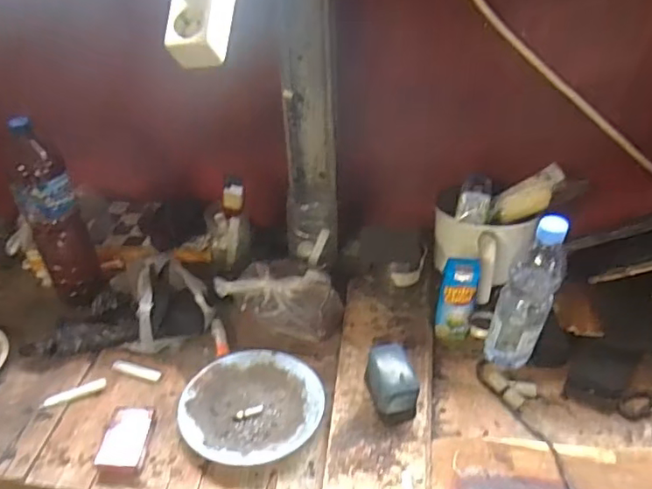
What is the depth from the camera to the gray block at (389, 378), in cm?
74.7
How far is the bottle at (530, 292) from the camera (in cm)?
73.7
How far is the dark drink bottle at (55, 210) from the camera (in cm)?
88.5
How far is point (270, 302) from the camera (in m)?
0.845
